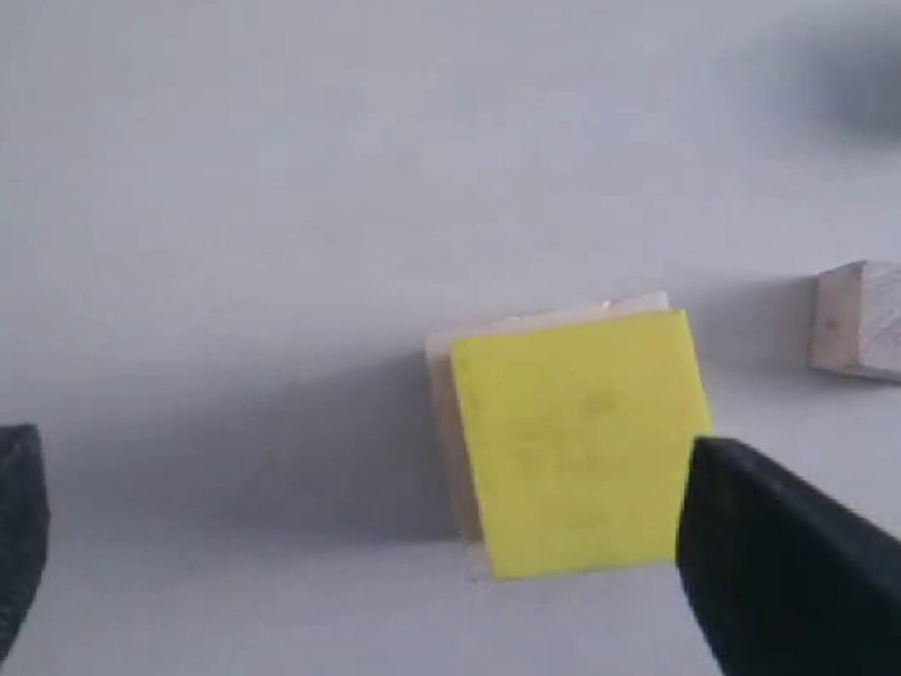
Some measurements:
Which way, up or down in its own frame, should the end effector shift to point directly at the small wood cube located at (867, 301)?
down

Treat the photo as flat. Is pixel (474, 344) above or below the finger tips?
above

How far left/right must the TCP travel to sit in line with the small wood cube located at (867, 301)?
right by 17.7 centimeters

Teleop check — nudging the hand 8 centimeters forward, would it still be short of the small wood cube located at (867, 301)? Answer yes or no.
yes

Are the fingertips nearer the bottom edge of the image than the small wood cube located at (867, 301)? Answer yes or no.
yes

